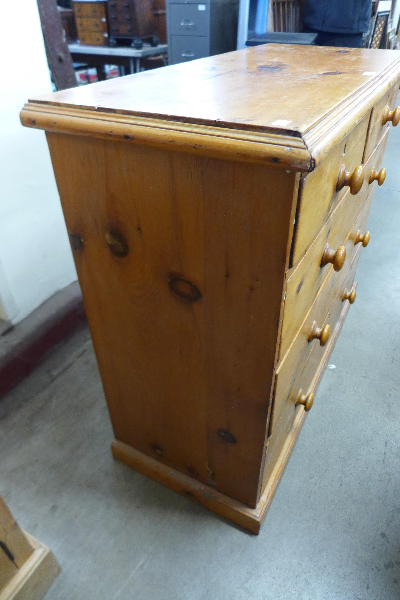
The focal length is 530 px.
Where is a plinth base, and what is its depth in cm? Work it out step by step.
Pixel: (208, 491)
Opposite edges: (113, 455), (276, 486)
Apparent size = √((276 − 113)² + (486 − 455)²) = 166 px
Real size ≈ 44.8 cm
Distance from the camera = focal length × real size / apparent size = 530 × 44.8 / 166 = 143.0 cm
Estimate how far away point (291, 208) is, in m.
0.867
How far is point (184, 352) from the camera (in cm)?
115.7
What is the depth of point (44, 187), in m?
1.808
